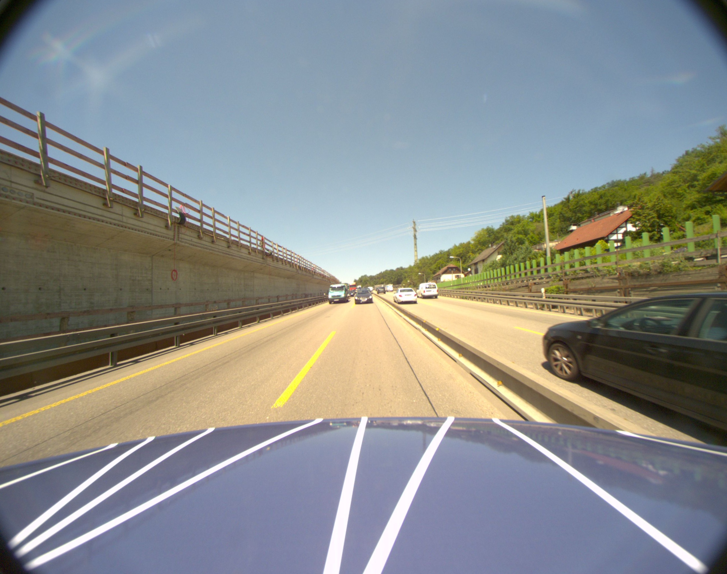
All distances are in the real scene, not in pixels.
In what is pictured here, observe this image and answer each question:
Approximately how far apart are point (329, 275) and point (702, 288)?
2152 inches

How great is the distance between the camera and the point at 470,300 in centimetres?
2459

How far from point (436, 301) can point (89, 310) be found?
75.3 ft

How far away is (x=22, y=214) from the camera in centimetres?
624

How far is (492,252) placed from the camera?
7115 cm

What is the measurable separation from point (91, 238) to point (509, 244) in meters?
49.2

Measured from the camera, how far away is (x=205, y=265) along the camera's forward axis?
47.9 feet

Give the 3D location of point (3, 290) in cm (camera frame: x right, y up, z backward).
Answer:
(-922, -2, -651)

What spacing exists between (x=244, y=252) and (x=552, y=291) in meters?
19.1

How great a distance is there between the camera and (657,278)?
30.1 ft

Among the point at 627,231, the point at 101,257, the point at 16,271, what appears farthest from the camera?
the point at 627,231

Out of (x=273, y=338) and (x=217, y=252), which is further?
(x=217, y=252)

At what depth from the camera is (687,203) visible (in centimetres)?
4124

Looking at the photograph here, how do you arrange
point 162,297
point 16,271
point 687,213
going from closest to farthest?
point 16,271
point 162,297
point 687,213

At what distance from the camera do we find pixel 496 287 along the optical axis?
2091cm

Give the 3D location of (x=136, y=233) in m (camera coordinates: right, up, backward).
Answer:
(-8.24, 2.05, -9.21)

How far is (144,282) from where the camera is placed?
10.6 m

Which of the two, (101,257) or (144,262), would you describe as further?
(144,262)

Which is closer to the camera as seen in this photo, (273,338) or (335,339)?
(335,339)

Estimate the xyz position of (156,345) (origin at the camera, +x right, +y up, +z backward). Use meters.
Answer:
(-5.54, -1.49, -6.77)

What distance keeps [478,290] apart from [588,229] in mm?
29390

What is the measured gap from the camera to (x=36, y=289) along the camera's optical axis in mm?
7163

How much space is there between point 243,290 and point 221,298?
9.78 feet
